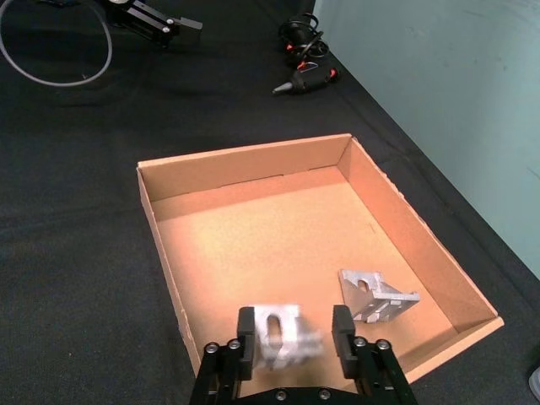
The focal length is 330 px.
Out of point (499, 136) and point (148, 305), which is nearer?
point (148, 305)

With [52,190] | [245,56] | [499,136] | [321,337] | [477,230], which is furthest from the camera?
[499,136]

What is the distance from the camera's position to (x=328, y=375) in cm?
21.9

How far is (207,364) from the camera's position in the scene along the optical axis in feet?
0.41

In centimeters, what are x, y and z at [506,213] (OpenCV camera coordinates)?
(43.2, 1.8, 59.9)

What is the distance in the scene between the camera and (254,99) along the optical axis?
398mm

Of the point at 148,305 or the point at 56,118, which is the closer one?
the point at 148,305

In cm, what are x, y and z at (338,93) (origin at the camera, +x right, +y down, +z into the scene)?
(9.6, -15.2, 45.6)

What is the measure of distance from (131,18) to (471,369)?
38.2cm

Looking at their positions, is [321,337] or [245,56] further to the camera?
[245,56]

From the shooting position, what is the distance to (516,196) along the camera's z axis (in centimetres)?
57.7

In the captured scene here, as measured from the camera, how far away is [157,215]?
261 millimetres

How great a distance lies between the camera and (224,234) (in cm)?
26.7

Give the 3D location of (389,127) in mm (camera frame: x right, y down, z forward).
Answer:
(157, -98, 432)

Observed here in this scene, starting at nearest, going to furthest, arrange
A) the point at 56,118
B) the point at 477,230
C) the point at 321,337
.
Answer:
the point at 321,337 → the point at 56,118 → the point at 477,230

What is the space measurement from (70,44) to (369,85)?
69.4 cm

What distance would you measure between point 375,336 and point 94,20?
0.48 meters

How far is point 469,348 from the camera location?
0.26 m

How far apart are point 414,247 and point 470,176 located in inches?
18.11

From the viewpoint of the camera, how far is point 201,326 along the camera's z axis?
0.717ft

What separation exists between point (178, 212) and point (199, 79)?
0.658 feet

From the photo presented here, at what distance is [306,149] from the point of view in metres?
0.31

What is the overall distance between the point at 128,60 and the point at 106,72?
0.118 feet
